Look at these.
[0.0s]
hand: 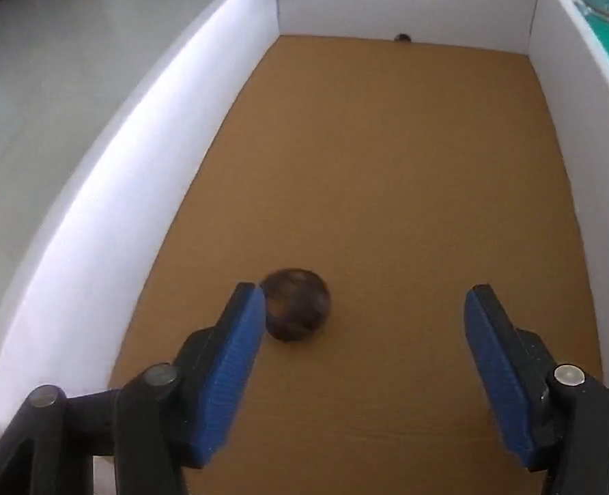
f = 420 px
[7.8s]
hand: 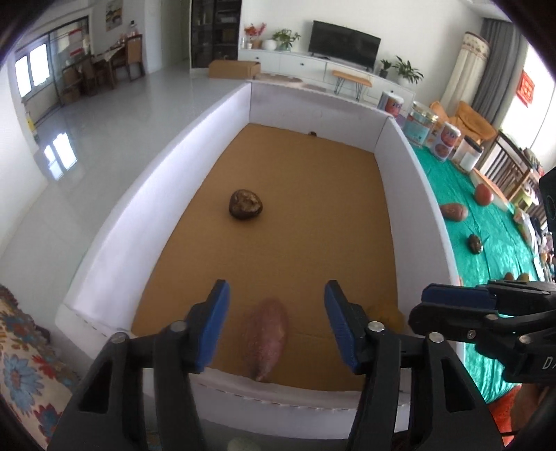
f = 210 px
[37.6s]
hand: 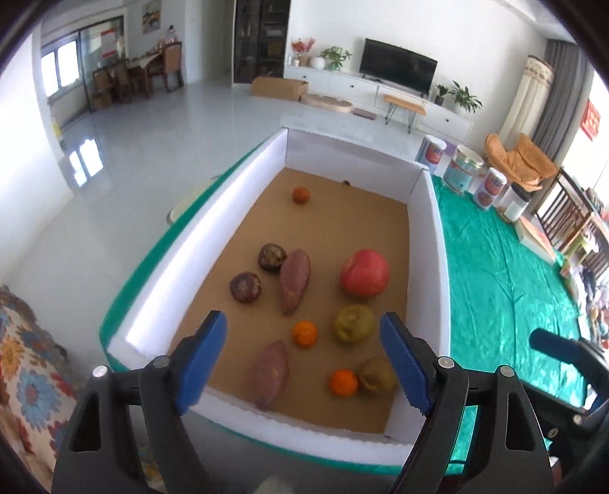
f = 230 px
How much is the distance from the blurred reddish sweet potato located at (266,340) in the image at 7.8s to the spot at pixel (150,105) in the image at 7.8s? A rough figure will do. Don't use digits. Two hundred fifty-two centimetres.
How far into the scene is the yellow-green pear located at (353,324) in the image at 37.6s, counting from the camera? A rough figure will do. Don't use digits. Twenty-five centimetres.
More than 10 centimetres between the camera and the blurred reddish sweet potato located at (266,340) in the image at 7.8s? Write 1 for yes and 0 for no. 1
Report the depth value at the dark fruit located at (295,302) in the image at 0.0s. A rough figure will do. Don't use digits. Twenty-two centimetres.
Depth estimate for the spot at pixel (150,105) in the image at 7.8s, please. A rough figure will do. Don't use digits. One hundred seventy-four centimetres.
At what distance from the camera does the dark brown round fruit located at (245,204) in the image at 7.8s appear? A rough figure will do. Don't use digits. Twenty-six centimetres.
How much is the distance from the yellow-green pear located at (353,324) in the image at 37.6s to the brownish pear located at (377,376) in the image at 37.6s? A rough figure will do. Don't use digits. Seven centimetres.
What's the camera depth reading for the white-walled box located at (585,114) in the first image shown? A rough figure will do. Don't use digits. Twenty-four centimetres.
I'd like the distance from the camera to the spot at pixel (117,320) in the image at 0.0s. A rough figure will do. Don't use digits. Twenty-four centimetres.
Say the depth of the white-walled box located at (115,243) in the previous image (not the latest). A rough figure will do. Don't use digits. Fourteen centimetres.
